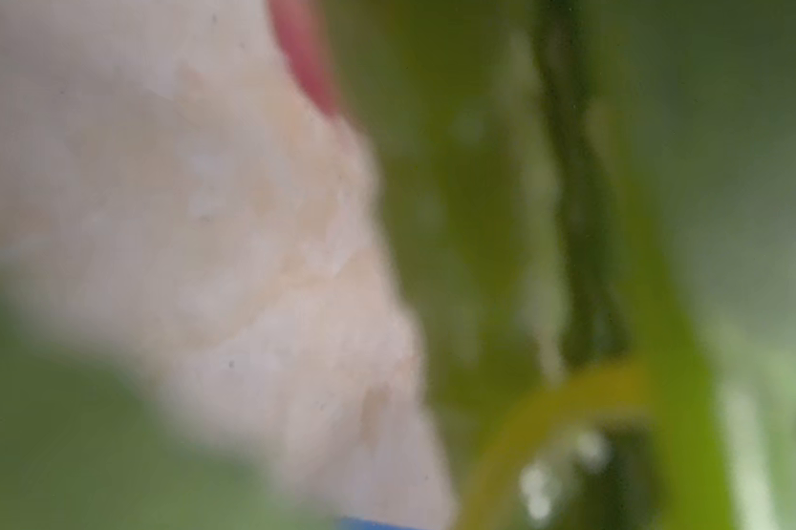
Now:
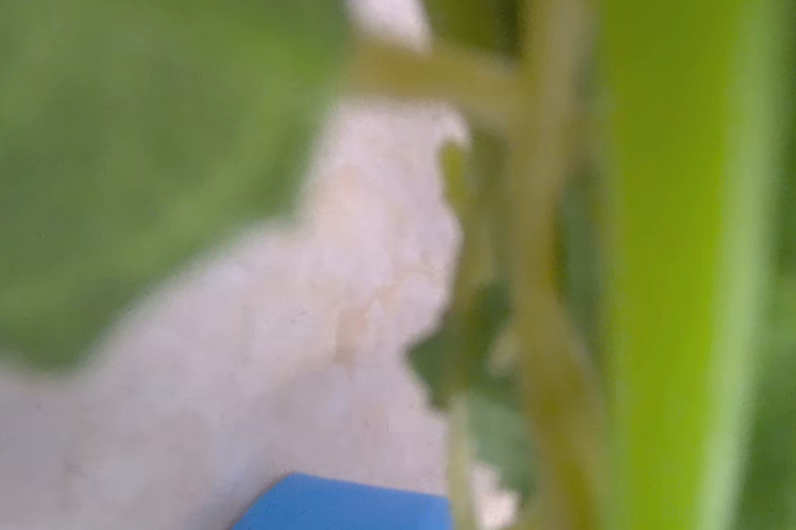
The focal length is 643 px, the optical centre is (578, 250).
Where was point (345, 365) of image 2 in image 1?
[368, 444]
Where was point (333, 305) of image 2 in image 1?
[361, 386]
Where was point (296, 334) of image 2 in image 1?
[329, 421]
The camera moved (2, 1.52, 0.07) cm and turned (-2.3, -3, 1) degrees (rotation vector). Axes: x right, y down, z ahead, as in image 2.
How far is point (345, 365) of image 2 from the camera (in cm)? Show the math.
Match in image 1: (368, 444)
Lens distortion: small, but non-square pixels can throw off triangulation
Depth ~ 19.6 cm
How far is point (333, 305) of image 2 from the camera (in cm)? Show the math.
Match in image 1: (361, 386)
Lens distortion: small, but non-square pixels can throw off triangulation
Depth ~ 19.1 cm
